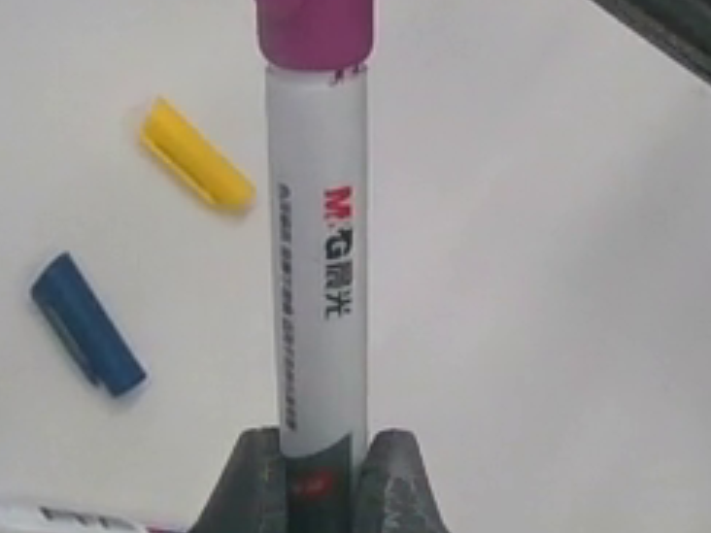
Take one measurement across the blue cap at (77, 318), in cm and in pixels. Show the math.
True size: about 4.0 cm
Edge pixels: (44, 268), (126, 392)
Size in pixels = sqrt((126 - 44)^2 + (392 - 268)^2) = 149 px
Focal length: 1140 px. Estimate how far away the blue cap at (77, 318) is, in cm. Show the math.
Distance from the camera = focal length * true size / size in pixels = 1140 * 4.0 / 149 = 30.6 cm
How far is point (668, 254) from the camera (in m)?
0.467
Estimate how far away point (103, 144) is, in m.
0.341
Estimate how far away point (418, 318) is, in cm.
38.2
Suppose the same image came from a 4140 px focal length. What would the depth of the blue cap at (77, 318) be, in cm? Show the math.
Distance from the camera = focal length * true size / size in pixels = 4140 * 4.0 / 149 = 111.1 cm
